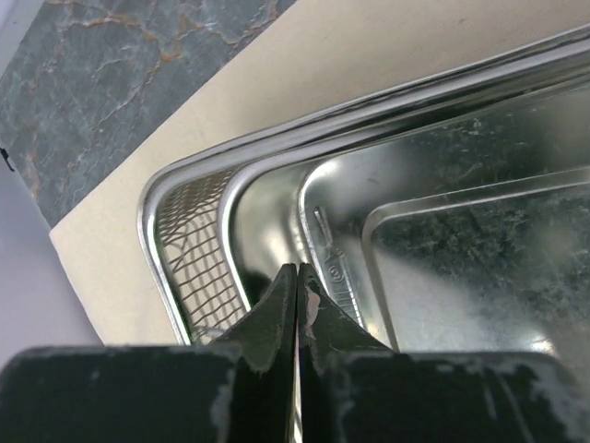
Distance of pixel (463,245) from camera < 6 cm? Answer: Nope.
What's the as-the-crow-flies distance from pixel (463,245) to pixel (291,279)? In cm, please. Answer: The Euclidean distance from pixel (463,245) to pixel (291,279) measures 5.9 cm.
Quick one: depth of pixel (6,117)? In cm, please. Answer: Looking through the camera, pixel (6,117) is about 27.8 cm away.
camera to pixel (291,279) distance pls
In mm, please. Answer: Pixel (291,279) sits 123 mm from the camera.
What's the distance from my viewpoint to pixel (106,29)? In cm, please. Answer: The range from the camera to pixel (106,29) is 20.7 cm.
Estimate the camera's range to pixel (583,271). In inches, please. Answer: The z-distance from the camera to pixel (583,271) is 4.6 in.
